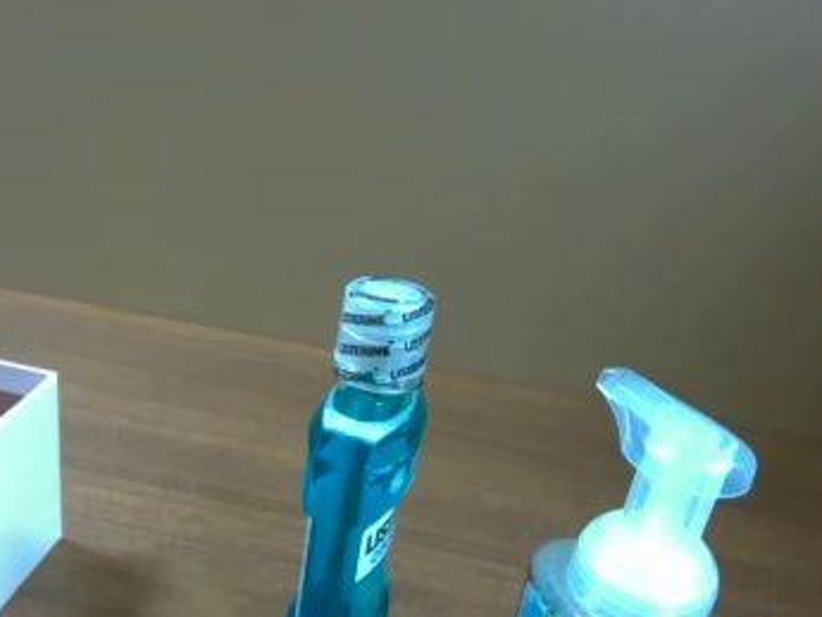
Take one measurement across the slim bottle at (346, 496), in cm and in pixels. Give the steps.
Real span ≈ 3.3 cm
Edge pixels: (305, 488), (396, 507)
Span in the image = √((396 - 305)² + (507 - 488)²) = 93 px
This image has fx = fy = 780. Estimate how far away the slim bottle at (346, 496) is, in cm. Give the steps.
Distance = focal length · real span / span in the image = 780 · 3.3 / 93 = 27.7 cm
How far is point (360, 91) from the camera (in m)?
0.553
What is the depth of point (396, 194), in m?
0.581
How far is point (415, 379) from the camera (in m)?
0.267
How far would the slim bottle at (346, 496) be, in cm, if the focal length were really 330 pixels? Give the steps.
Distance = focal length · real span / span in the image = 330 · 3.3 / 93 = 11.7 cm
